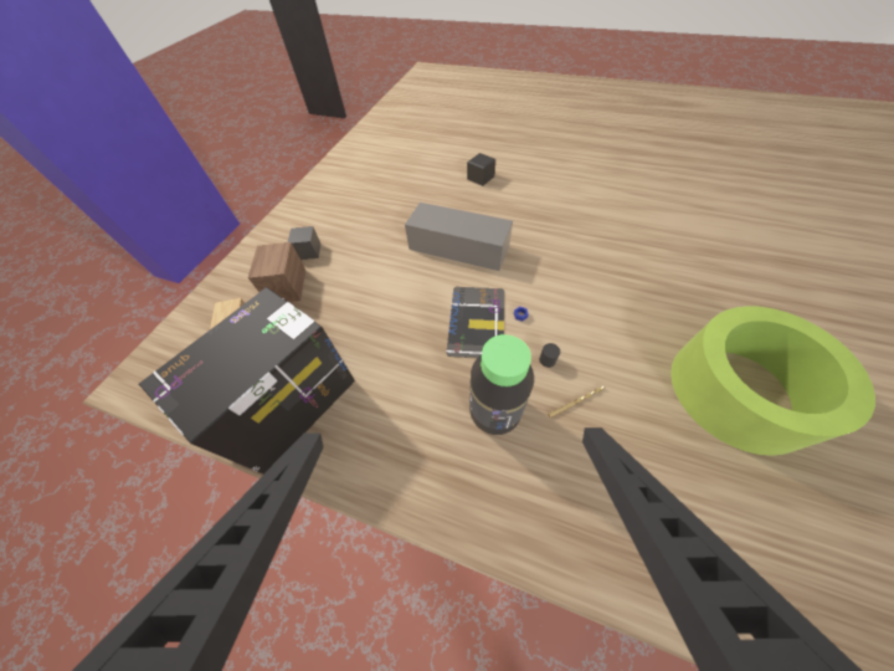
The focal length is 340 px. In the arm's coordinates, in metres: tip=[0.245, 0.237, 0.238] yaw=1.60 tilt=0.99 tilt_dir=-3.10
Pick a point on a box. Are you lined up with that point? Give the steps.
Box: pixel (251, 383)
Going straight down, the gripper lands at: (460, 514)
Error right in the image ~ -0.127 m
Error up in the image ~ 0.067 m
Image right, in the arm's axes = (cos(yaw), sin(yaw)) = (cos(1.60), sin(1.60)) = (-0.029, 1.000)
Image up, in the arm's axes = (-sin(yaw), cos(yaw)) = (-1.000, -0.029)
Move = error right * image right + error up * image up = -0.127 * (-0.029, 1.000) + 0.067 * (-1.000, -0.029) = (-0.063, -0.129) m
Target = tip + move = (0.245, 0.237) + (-0.063, -0.129) = (0.182, 0.108) m
Distance to move = sqrt((-0.063)**2 + (-0.129)**2) = 0.144 m
Lined up (within 0.02 m)? 0.144 >= 0.02, so no
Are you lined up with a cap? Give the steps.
Cap: pixel (549, 354)
Going straight down, the gripper lands at: (460, 514)
Error right in the image ~ 0.081 m
Error up in the image ~ 0.119 m
Image right, in the arm's axes = (cos(yaw), sin(yaw)) = (cos(1.60), sin(1.60)) = (-0.029, 1.000)
Image up, in the arm's axes = (-sin(yaw), cos(yaw)) = (-1.000, -0.029)
Move = error right * image right + error up * image up = 0.081 * (-0.029, 1.000) + 0.119 * (-1.000, -0.029) = (-0.121, 0.078) m
Target = tip + move = (0.245, 0.237) + (-0.121, 0.078) = (0.124, 0.315) m
Distance to move = sqrt((-0.121)**2 + 0.078**2) = 0.144 m
Lined up (within 0.02 m)? 0.144 >= 0.02, so no
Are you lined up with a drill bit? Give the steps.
Drill bit: pixel (574, 403)
Going straight down, the gripper lands at: (460, 514)
Error right in the image ~ 0.097 m
Error up in the image ~ 0.080 m
Image right, in the arm's axes = (cos(yaw), sin(yaw)) = (cos(1.60), sin(1.60)) = (-0.029, 1.000)
Image up, in the arm's axes = (-sin(yaw), cos(yaw)) = (-1.000, -0.029)
Move = error right * image right + error up * image up = 0.097 * (-0.029, 1.000) + 0.080 * (-1.000, -0.029) = (-0.083, 0.095) m
Target = tip + move = (0.245, 0.237) + (-0.083, 0.095) = (0.162, 0.332) m
Distance to move = sqrt((-0.083)**2 + 0.095**2) = 0.126 m
Lined up (within 0.02 m)? 0.126 >= 0.02, so no
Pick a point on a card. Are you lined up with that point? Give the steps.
Card: pixel (474, 319)
Going straight down, the gripper lands at: (460, 514)
Error right in the image ~ 0.021 m
Error up in the image ~ 0.171 m
Image right, in the arm's axes = (cos(yaw), sin(yaw)) = (cos(1.60), sin(1.60)) = (-0.029, 1.000)
Image up, in the arm's axes = (-sin(yaw), cos(yaw)) = (-1.000, -0.029)
Move = error right * image right + error up * image up = 0.021 * (-0.029, 1.000) + 0.171 * (-1.000, -0.029) = (-0.172, 0.016) m
Target = tip + move = (0.245, 0.237) + (-0.172, 0.016) = (0.073, 0.253) m
Distance to move = sqrt((-0.172)**2 + 0.016**2) = 0.173 m
Lined up (within 0.02 m)? 0.173 >= 0.02, so no
